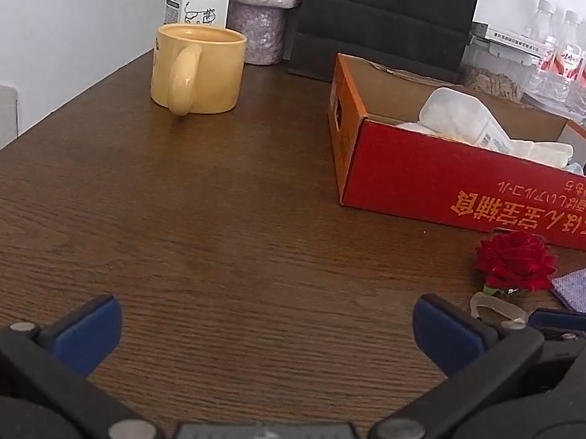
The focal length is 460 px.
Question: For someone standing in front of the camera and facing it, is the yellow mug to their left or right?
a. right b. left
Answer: a. right

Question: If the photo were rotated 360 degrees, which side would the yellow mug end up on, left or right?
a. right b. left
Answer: b. left

